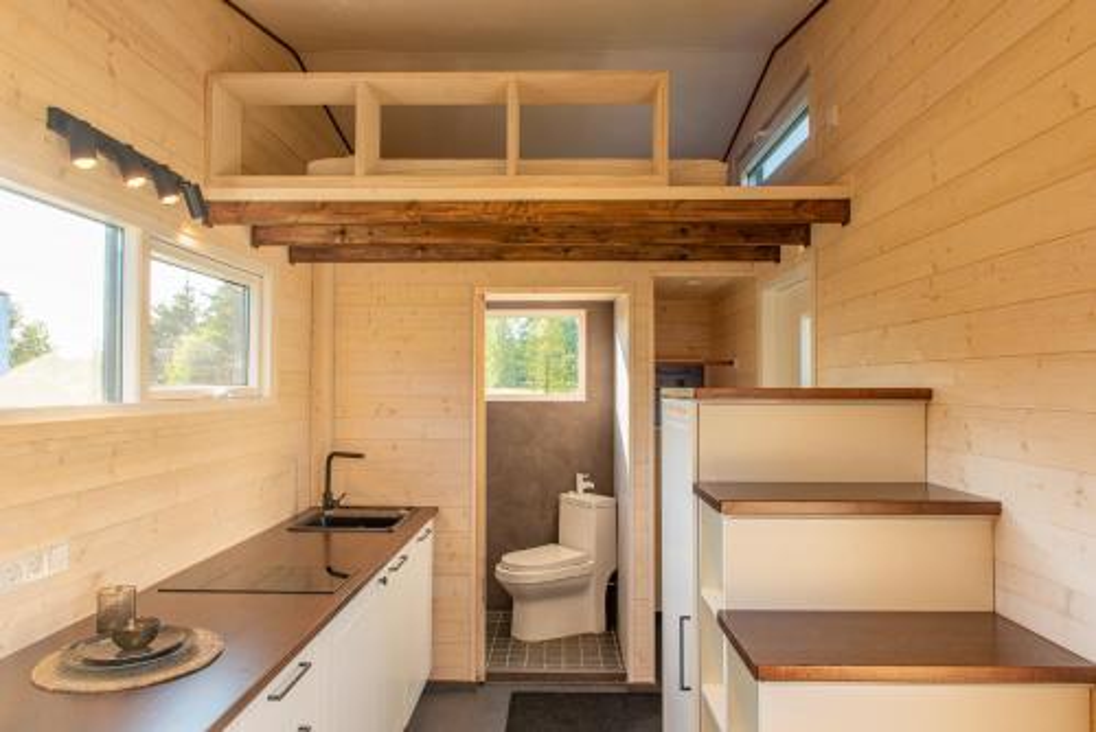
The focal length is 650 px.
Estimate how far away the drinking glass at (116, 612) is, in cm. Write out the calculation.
Edge pixels: (112, 585), (112, 633)
Real span ≈ 11.7 cm
Apparent span = 633 - 585 = 48 px
Depth = focal length · real span / apparent span = 650 · 11.7 / 48 = 158.4 cm
